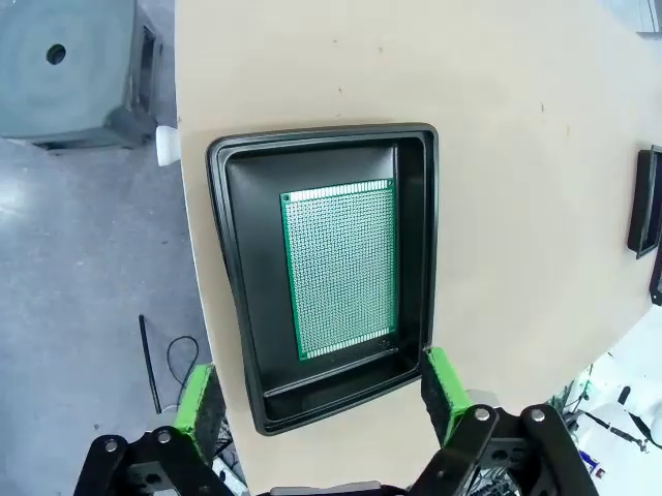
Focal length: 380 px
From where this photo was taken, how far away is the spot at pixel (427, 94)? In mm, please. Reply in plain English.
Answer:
It's 243 mm away.
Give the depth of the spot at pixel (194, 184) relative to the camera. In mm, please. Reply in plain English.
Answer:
I'd say 197 mm.
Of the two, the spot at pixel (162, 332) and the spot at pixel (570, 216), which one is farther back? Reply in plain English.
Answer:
The more distant is the spot at pixel (162, 332).
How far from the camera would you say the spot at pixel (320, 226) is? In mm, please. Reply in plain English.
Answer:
That's 234 mm.
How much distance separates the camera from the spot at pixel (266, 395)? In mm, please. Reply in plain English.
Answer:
248 mm.
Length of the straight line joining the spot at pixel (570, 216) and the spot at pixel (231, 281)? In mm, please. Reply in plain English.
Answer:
Around 379 mm.
